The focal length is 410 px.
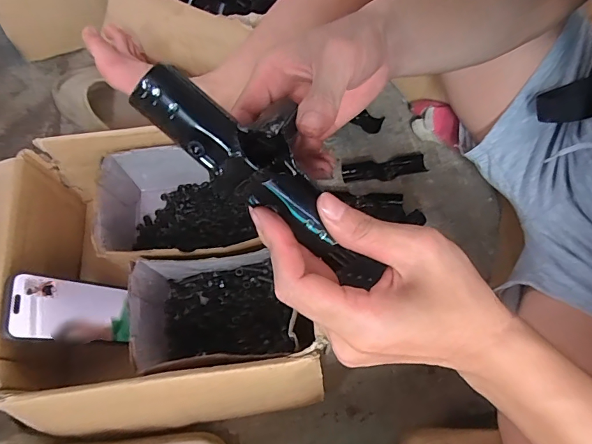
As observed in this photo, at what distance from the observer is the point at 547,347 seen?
215mm

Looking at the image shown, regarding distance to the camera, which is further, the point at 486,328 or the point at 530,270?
the point at 530,270

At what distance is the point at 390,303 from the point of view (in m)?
0.20

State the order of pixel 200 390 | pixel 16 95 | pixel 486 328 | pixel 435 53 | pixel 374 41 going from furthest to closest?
pixel 16 95 → pixel 200 390 → pixel 435 53 → pixel 374 41 → pixel 486 328

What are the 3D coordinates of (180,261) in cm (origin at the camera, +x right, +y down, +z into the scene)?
(-13.2, 4.6, 48.1)

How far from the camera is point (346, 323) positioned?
0.20m

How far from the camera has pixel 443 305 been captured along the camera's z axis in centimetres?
20.3

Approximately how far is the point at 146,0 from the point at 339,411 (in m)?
0.63

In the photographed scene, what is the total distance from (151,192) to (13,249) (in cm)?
19.0

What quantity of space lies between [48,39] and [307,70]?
26.58 inches

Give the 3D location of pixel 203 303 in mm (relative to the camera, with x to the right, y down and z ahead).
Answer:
(-120, 106, 541)

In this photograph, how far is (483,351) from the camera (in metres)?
0.22

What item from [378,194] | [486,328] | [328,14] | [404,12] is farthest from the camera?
[378,194]

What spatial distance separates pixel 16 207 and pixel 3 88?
38.0 centimetres

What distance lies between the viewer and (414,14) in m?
0.31

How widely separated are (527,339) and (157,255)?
0.39 meters

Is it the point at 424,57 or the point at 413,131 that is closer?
the point at 424,57

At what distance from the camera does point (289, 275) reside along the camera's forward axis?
201 mm

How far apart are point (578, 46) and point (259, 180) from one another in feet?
1.46

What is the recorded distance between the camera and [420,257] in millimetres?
209

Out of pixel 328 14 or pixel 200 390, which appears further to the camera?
pixel 328 14

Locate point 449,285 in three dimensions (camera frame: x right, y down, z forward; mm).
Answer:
(78, 32, 205)

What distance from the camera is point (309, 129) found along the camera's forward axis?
9.39 inches
